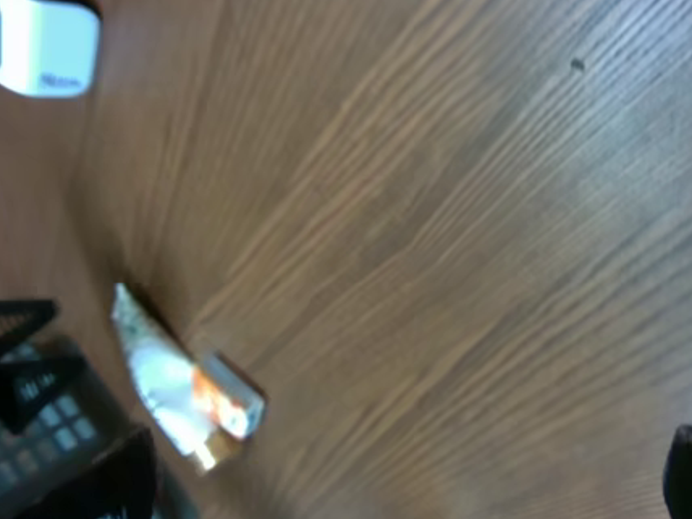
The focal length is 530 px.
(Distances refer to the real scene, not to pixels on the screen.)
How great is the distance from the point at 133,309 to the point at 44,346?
292 millimetres

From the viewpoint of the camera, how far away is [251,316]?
477mm

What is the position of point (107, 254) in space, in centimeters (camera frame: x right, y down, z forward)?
(-26.0, -0.5, 61.2)

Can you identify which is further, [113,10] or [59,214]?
[59,214]

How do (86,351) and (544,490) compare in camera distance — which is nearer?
(544,490)

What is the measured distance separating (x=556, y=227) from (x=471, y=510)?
0.789 feet

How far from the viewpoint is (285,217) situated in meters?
0.400

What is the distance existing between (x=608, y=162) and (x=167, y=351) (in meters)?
0.469

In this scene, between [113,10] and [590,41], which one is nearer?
[590,41]

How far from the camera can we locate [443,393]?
1.186 ft

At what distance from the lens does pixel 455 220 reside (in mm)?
305

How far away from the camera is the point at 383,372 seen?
393mm

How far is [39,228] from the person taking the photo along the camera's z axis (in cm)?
70.7

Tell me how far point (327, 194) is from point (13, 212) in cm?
56.5

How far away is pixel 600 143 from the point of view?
236 millimetres

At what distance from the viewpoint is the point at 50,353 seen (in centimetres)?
77.2

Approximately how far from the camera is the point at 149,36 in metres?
0.427

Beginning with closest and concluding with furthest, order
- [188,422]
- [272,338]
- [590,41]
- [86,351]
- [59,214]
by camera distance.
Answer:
[590,41] → [272,338] → [188,422] → [59,214] → [86,351]

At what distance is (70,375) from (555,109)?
72.1cm

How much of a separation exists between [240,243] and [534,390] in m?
0.262

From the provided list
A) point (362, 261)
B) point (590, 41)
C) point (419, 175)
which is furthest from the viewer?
point (362, 261)

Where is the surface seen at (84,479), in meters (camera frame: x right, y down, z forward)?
(-0.037, 0.031, 0.079)

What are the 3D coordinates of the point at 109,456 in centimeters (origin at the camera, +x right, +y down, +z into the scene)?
(-3.6, 3.0, 8.5)
